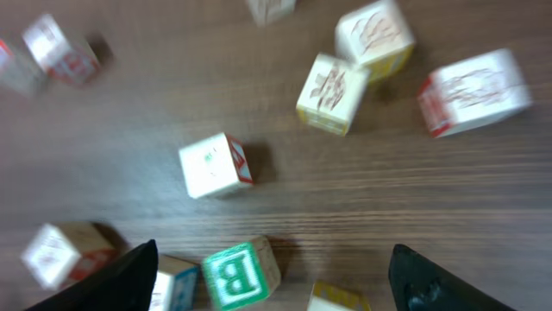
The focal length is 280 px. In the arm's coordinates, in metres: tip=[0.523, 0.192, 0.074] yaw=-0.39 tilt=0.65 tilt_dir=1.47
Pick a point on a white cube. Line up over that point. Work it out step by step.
White cube: pixel (474, 92)
Going straight down, the gripper lands at: (300, 237)
Offset right in the picture ≈ 0.088 m
Offset up in the picture ≈ 0.073 m
Picture right, in the arm's axes = (cos(yaw), sin(yaw)) = (cos(-0.39), sin(-0.39)) = (0.925, -0.380)
Picture up, in the arm's axes = (-sin(yaw), cos(yaw)) = (0.380, 0.925)
Move = offset right × picture right + offset up × picture up = 0.088 × (0.925, -0.380) + 0.073 × (0.380, 0.925) = (0.109, 0.034) m
Goal = tip + move = (0.523, 0.192) + (0.109, 0.034) = (0.632, 0.226) m
Distance to move = √(0.109² + 0.034²) = 0.114 m
Lined up already (within 0.02 m)? 0.114 ≥ 0.02, so no
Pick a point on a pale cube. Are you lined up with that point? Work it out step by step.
Pale cube: pixel (330, 98)
Going straight down, the gripper lands at: (300, 237)
Offset right in the picture ≈ 0.020 m
Offset up in the picture ≈ 0.075 m
Picture right, in the arm's axes = (cos(yaw), sin(yaw)) = (cos(-0.39), sin(-0.39)) = (0.925, -0.380)
Picture up, in the arm's axes = (-sin(yaw), cos(yaw)) = (0.380, 0.925)
Move = offset right × picture right + offset up × picture up = 0.020 × (0.925, -0.380) + 0.075 × (0.380, 0.925) = (0.047, 0.062) m
Goal = tip + move = (0.523, 0.192) + (0.047, 0.062) = (0.570, 0.254) m
Distance to move = √(0.047² + 0.062²) = 0.078 m
Lined up (within 0.02 m)? 0.078 ≥ 0.02, so no
